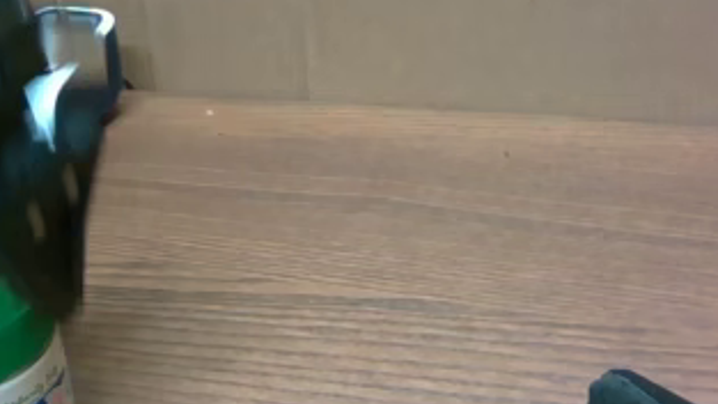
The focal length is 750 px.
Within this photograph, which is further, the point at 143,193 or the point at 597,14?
the point at 597,14

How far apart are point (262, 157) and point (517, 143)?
18.9 cm

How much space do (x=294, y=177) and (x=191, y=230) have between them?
0.301ft

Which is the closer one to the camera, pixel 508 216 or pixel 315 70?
pixel 508 216

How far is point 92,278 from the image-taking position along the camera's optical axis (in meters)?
0.421

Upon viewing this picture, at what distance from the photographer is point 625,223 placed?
0.485 metres

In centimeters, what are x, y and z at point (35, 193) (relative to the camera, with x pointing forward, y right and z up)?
(22.5, -10.3, 0.2)

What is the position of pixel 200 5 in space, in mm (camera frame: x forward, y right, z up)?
(625, -138, 171)

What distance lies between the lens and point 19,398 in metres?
0.276

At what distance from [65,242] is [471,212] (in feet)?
0.949

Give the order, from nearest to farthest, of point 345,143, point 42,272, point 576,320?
point 42,272 < point 576,320 < point 345,143

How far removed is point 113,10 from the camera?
642 millimetres

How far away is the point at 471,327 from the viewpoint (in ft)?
1.306

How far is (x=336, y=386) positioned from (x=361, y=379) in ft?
0.041

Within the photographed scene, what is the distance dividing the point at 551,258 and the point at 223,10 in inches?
13.54

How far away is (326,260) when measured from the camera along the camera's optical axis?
444mm

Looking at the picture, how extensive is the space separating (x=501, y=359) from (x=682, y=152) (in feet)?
0.885

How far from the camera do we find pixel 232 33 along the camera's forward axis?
63.4 centimetres

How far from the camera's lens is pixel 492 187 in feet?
1.713

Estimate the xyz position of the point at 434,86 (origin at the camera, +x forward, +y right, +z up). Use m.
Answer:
(0.629, 0.060, 0.096)

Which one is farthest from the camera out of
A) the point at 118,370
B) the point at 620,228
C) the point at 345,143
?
the point at 345,143

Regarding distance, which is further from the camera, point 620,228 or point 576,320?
point 620,228

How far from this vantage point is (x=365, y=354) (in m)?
0.378
